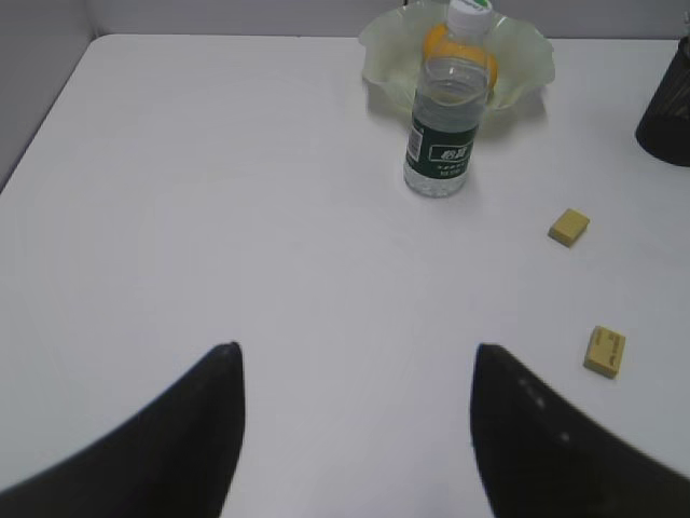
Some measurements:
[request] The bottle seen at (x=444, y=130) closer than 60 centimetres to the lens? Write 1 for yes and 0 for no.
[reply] 1
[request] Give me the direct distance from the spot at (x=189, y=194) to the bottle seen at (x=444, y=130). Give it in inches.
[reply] 9.4
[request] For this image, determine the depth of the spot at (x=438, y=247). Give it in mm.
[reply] 460
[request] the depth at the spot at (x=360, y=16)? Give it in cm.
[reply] 67.7
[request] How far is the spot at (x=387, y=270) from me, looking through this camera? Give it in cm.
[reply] 44.2
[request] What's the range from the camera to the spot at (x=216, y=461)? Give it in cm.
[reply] 9.9
